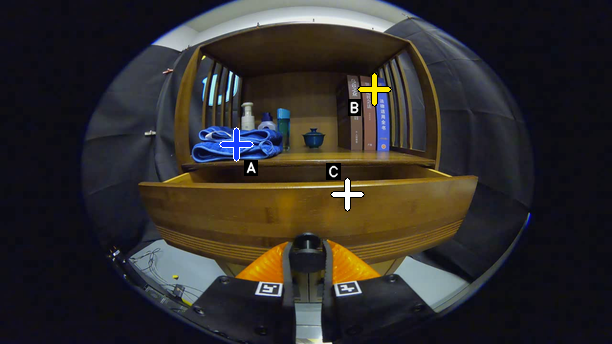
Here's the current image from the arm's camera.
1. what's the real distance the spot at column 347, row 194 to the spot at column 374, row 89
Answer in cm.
41.4 centimetres
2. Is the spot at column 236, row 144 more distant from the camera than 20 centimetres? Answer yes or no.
yes
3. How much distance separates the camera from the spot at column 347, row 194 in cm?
13.8 centimetres
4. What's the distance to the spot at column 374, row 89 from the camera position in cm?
35.9 centimetres
